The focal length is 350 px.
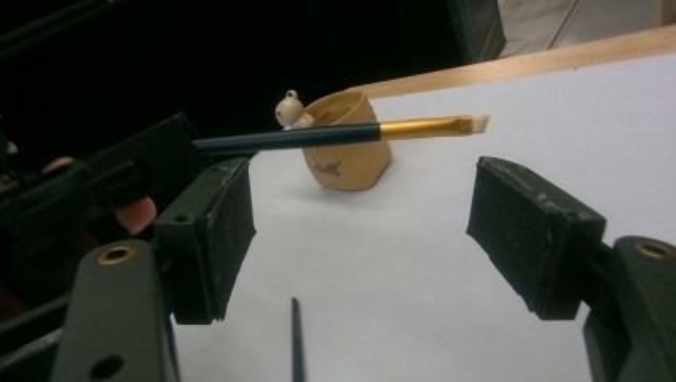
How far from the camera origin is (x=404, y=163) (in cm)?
34.0

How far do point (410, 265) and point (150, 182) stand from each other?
17.1 centimetres

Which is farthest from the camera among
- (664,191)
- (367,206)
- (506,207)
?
(367,206)

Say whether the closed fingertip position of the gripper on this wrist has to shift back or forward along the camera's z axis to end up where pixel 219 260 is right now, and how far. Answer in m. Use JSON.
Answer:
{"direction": "back", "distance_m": 0.034}

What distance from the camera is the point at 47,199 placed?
0.441ft

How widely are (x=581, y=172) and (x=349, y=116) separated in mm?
174

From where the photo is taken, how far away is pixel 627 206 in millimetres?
200

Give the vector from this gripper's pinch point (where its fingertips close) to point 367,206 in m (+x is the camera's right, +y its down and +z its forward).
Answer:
(0.019, 0.004, 0.201)

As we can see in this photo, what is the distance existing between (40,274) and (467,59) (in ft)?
5.424

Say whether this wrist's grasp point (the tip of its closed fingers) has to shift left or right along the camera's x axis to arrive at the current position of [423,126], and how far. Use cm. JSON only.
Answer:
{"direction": "right", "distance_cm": 2.4}

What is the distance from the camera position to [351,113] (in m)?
0.294

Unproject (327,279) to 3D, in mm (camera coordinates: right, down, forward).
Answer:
(-7, 67, 266)

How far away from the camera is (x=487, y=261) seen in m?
0.214

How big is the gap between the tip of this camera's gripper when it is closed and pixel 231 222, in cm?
4.4

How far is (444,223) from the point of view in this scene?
0.256 meters

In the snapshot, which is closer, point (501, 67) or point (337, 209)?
point (337, 209)

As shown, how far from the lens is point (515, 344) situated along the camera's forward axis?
0.171m

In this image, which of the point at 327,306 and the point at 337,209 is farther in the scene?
the point at 337,209

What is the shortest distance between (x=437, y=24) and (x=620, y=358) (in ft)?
4.880

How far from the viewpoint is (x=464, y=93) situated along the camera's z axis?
392 millimetres

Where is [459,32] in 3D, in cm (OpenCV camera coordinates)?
(50.8, -65.9, 141.8)

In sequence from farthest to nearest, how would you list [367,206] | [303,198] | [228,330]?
[303,198] → [367,206] → [228,330]

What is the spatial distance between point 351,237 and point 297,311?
0.074 meters

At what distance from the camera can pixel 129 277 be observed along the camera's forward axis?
6.3 centimetres

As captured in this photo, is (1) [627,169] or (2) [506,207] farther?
(1) [627,169]

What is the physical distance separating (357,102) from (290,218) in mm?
134

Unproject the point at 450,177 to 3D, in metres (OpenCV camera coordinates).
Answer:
(0.096, -0.013, 0.293)
